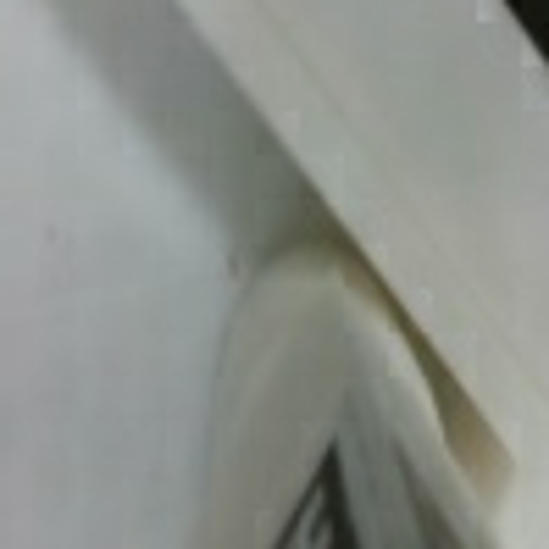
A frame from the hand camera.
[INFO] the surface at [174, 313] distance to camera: 14.2 centimetres.
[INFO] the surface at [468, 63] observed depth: 11.5 centimetres.
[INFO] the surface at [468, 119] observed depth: 11.6 centimetres.
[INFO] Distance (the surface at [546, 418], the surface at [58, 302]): 7.5 centimetres.
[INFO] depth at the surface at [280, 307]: 12.9 centimetres.
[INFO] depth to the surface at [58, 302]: 14.1 centimetres.
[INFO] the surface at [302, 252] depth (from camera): 13.9 centimetres.
